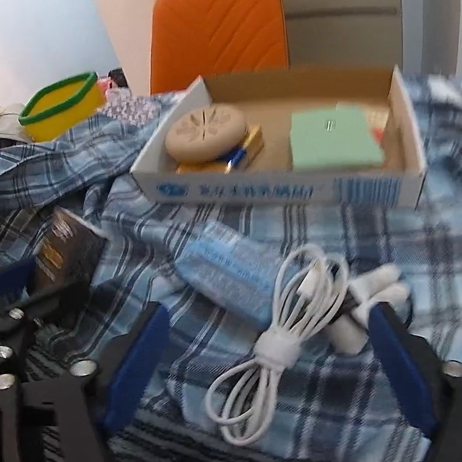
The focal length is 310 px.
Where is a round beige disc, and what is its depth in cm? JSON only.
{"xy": [203, 133], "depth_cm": 27.2}
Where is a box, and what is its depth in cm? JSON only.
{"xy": [267, 97], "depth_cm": 36.0}
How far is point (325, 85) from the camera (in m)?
0.333
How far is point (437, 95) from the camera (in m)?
0.337
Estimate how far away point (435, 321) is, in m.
0.155
